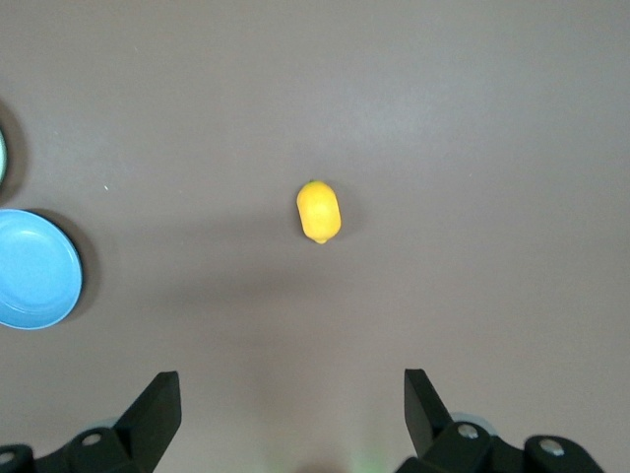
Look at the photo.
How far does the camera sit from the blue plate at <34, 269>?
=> 0.610 m
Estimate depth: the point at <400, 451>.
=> 0.675 m
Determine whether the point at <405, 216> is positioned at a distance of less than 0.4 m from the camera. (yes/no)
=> no
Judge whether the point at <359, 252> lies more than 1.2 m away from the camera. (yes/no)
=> no
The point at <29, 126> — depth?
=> 0.576 m
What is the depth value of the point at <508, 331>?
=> 0.616 m
